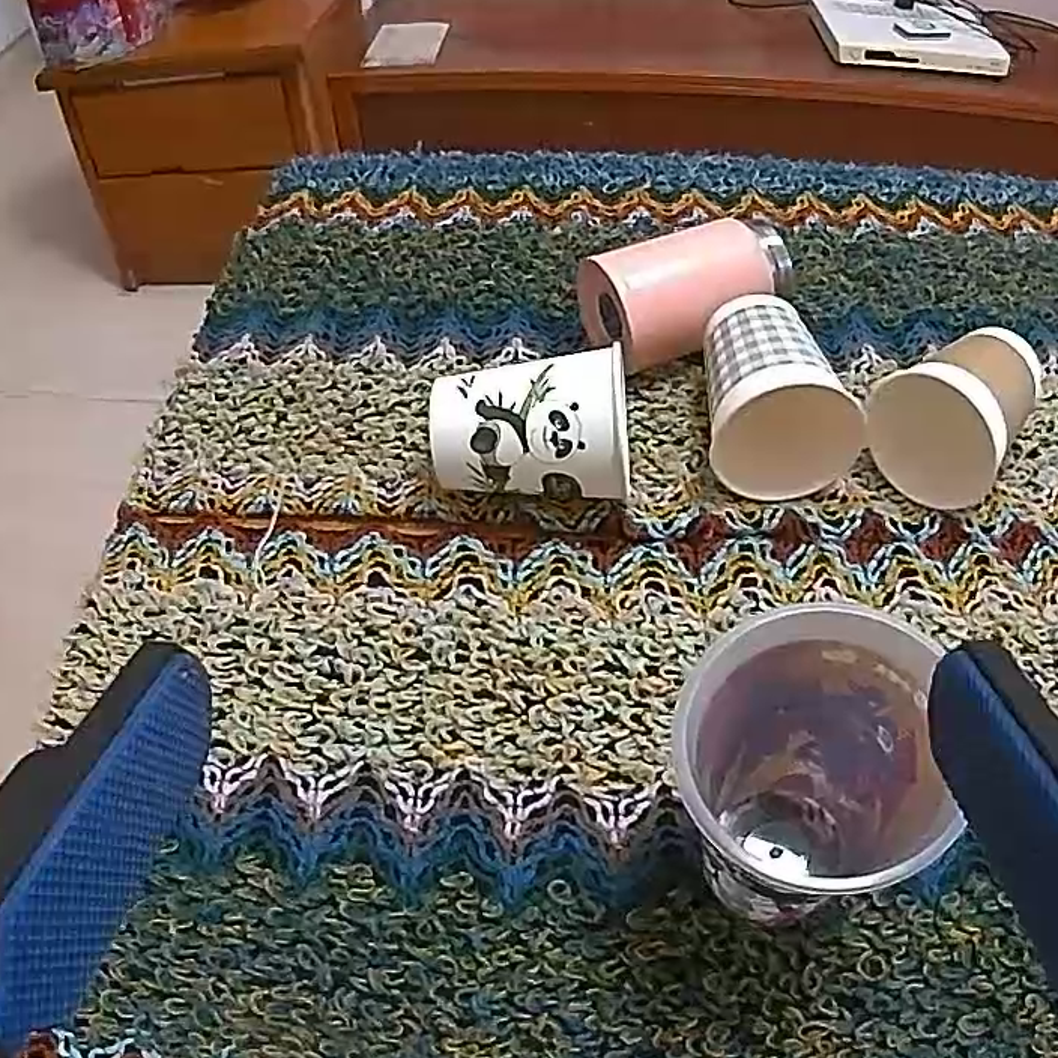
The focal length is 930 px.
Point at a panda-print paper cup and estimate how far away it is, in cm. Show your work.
Position in the image: (528, 427)
Endpoints: (427, 433), (625, 423)
Size in pixels = √((625 − 427)² + (433 − 423)²) = 198 px
Real size ≈ 8.8 cm
Distance = focal length × real size ÷ size in pixels = 930 × 8.8 ÷ 198 = 41.3 cm
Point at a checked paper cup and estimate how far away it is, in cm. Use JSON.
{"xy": [777, 399], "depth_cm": 39.9}
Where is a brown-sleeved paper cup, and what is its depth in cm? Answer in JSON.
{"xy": [955, 412], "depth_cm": 39.7}
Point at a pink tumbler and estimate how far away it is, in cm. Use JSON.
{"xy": [681, 283], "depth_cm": 47.1}
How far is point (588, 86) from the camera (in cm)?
143.0
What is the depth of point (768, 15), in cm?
159.4
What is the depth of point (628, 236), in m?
0.593
